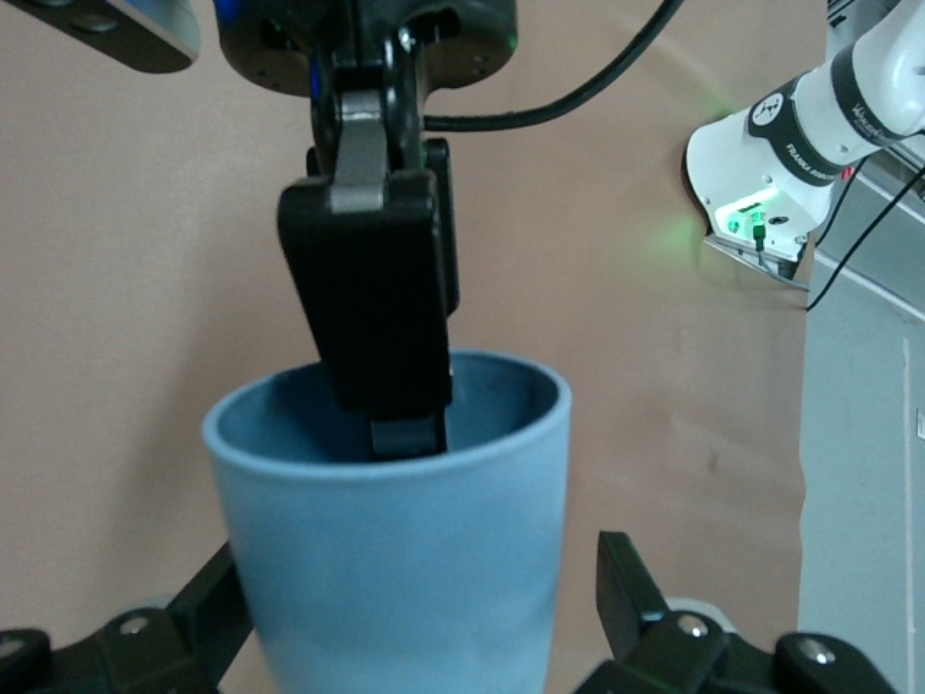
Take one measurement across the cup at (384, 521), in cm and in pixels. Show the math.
Physical span ≈ 7.7 cm
Endpoints: (226, 521), (562, 521)
Span in the image = 562 - 226 = 336 px
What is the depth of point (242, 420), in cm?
14.5
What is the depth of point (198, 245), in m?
0.453
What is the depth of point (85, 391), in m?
0.402
